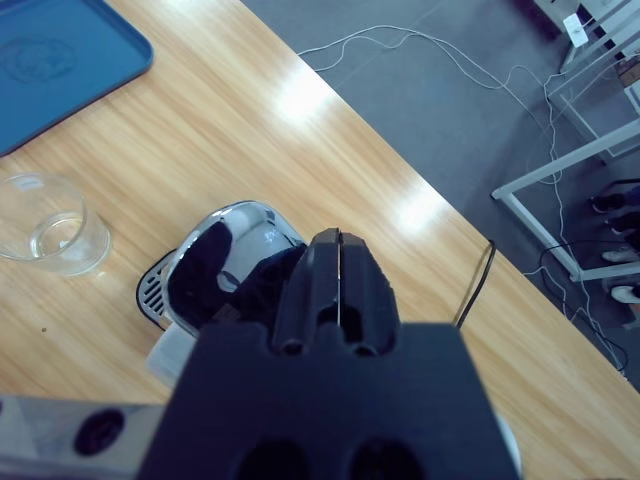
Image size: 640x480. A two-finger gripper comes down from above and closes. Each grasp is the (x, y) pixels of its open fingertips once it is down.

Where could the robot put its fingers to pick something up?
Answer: [[63, 235], [113, 251]]

